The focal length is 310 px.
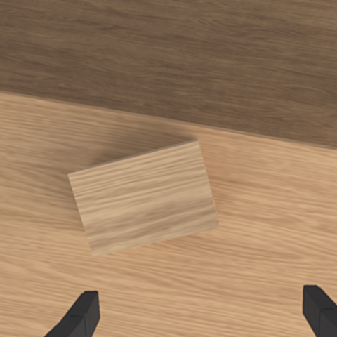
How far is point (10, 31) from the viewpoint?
86.4cm

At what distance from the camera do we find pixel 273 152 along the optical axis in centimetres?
20.8

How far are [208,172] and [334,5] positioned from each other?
80.0 cm

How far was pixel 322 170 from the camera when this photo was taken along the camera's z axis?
206mm

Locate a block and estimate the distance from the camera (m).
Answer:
(144, 198), 0.187 m

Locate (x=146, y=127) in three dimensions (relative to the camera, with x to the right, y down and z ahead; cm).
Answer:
(-1.4, -2.8, 21.4)

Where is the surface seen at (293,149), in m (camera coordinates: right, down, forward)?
(0.084, -0.013, 0.206)

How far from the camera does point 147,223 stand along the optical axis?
0.620 feet

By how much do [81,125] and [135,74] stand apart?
0.666m

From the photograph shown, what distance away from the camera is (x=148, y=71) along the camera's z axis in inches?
33.14

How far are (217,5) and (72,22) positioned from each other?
0.383m

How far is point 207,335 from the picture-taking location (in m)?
0.231

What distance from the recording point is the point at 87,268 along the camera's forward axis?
233 millimetres

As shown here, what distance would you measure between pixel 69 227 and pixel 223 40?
0.724 meters

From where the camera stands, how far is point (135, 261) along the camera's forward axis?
0.228 m
